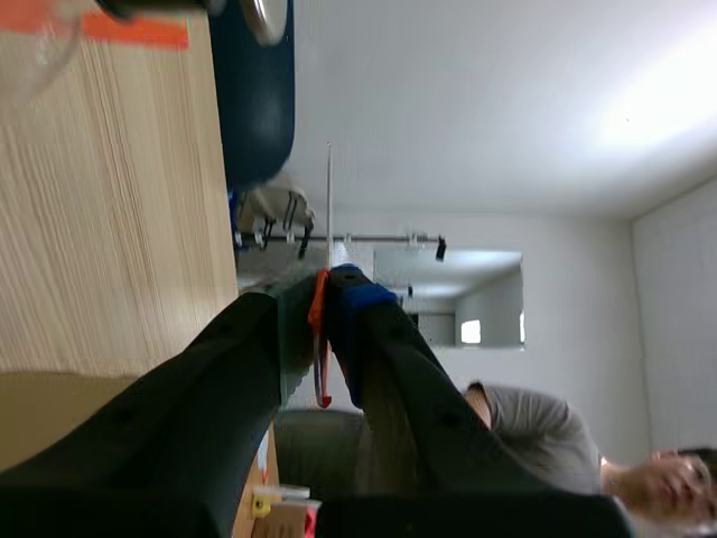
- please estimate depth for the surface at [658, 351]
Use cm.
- 237 cm
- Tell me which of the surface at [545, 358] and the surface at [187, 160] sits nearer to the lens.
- The surface at [187, 160]
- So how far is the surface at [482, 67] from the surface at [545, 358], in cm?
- 178 cm
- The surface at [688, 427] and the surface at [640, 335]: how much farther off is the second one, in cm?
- 36 cm
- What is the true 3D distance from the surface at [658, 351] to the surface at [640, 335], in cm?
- 16 cm
